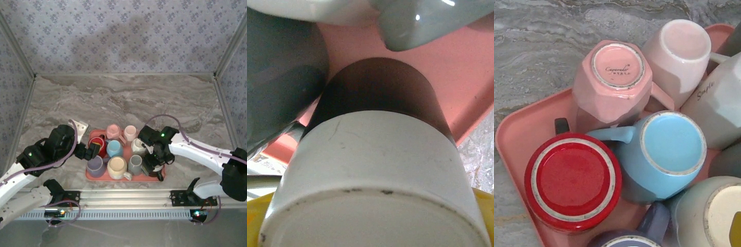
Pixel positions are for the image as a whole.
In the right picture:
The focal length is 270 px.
How far would I have to move to get from the red mug at [572, 181] to the pink tray at [520, 133] in a straight line (m)? No need to be exact. 0.13 m.
i need the depth for the light blue mug at [668, 150]
[m] No need to be exact. 0.22 m.
Need to know if the spot at [676, 98] is further from the camera than the spot at [686, 191]. Yes.
Please tell me the depth of the red mug at [572, 181] as seen from the camera. [m] No need to be exact. 0.22 m.
Let me know the depth of the pink tray at [520, 133]. [m] No need to be exact. 0.31 m.
Compute the depth of the spot at [577, 117] in camera coordinates. [m] No need to be exact. 0.28 m.
